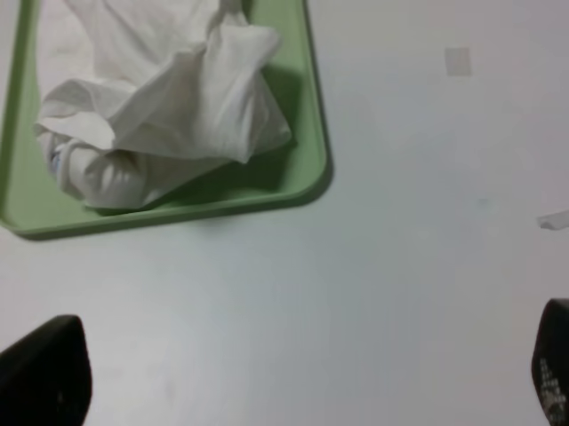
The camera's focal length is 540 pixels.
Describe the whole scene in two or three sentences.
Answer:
A green tray with a crumpled white cloth in it sits at the upper left of a pale, mostly bare table. Two dark gripper tips show at the lower left and right edges of the view.
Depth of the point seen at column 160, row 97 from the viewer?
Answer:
322 mm
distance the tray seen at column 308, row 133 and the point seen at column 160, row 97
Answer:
137 mm
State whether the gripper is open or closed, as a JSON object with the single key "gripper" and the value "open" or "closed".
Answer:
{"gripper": "open"}
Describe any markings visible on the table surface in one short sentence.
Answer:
The pale surface has a small grey square patch near the top right and a small grey strip at the right edge.
